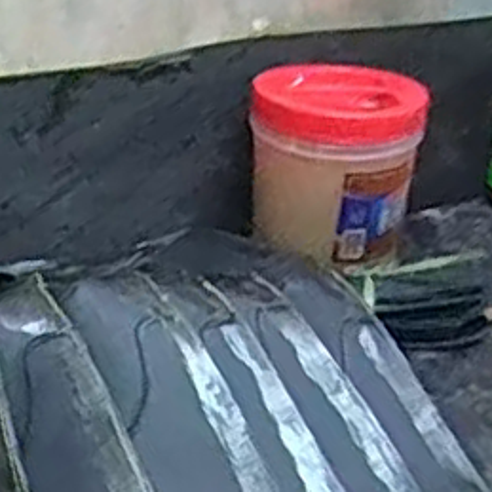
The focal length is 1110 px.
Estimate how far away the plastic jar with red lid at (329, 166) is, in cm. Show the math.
Endpoints: (339, 64), (339, 267)
Physical size ≈ 14.8 cm
Size in pixels = 267 - 64 = 203 px
Distance = focal length × physical size / size in pixels = 1110 × 14.8 / 203 = 80.9 cm
